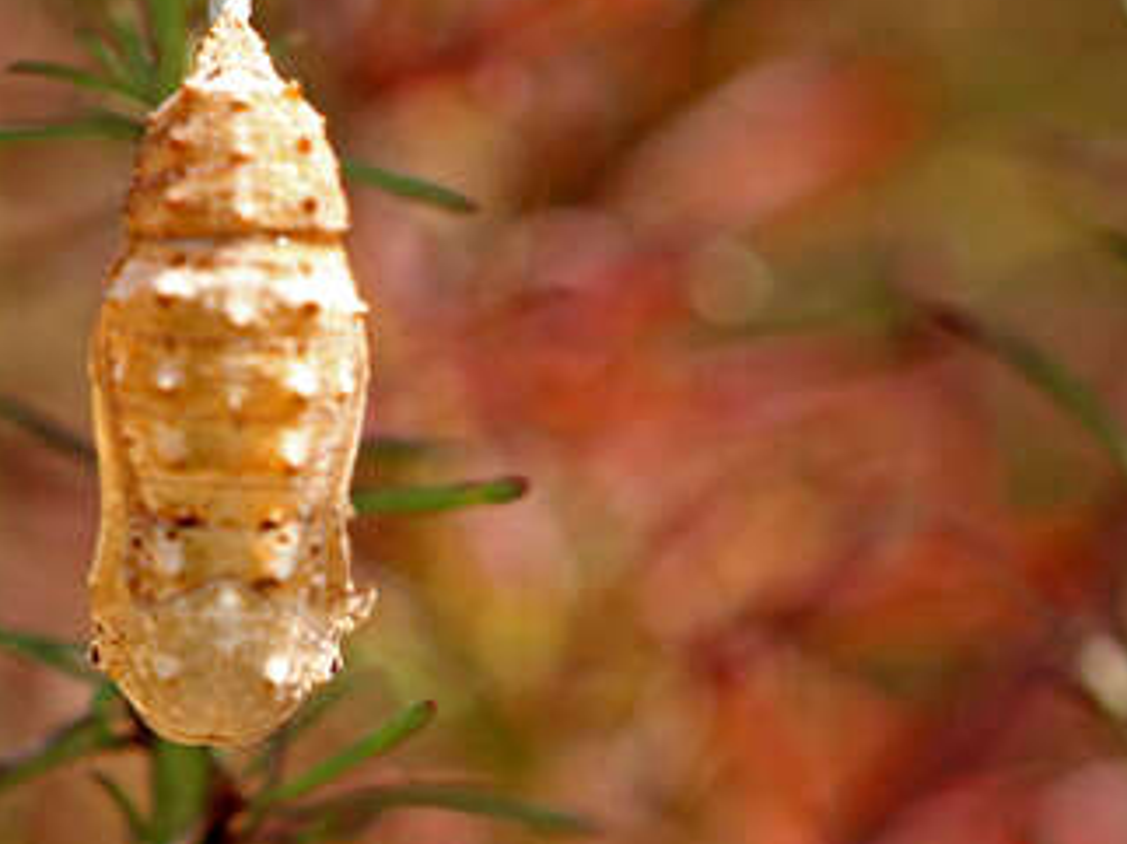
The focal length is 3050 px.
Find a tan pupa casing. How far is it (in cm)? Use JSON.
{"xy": [225, 407], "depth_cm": 9.0}
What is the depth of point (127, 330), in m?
0.091
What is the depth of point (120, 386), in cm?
9.1
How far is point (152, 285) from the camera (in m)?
0.090
